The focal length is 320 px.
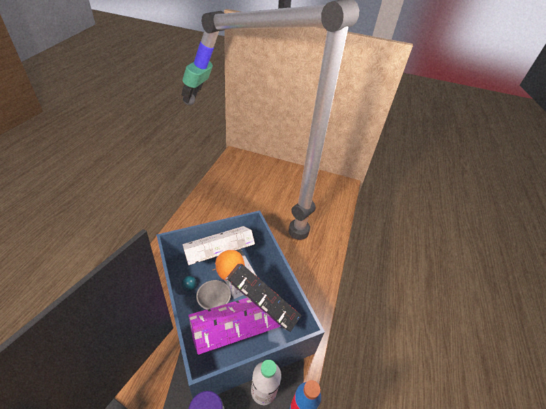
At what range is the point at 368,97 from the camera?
43.08 inches

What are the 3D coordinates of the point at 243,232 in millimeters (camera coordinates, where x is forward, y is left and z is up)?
(870, 78, -76)

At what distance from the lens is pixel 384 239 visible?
7.040 feet

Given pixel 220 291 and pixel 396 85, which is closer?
pixel 220 291

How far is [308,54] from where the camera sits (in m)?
1.066

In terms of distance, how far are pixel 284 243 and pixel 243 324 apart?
1.173ft

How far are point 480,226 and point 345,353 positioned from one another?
1.464m

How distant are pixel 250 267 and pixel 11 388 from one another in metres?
0.554

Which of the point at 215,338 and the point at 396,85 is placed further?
the point at 396,85

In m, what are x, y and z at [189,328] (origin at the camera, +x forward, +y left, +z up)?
(0.815, 0.210, -0.314)

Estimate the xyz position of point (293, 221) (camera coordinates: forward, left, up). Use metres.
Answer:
(1.074, -0.069, -0.055)

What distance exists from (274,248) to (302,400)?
0.379 meters

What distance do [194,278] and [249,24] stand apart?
0.684 m

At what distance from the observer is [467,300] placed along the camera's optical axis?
1862 mm

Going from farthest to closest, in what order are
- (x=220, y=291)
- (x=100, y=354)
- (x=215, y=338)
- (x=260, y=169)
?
(x=260, y=169) > (x=220, y=291) > (x=215, y=338) > (x=100, y=354)

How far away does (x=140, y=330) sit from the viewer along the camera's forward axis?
60.0cm

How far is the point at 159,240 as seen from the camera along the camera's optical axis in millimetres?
861

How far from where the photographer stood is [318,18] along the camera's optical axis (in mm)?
661

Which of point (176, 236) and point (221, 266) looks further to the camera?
point (176, 236)

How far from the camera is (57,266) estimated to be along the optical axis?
1.790 meters

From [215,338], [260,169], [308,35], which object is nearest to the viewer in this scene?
[215,338]

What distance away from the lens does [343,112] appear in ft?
3.792

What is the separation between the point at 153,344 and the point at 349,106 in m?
0.940
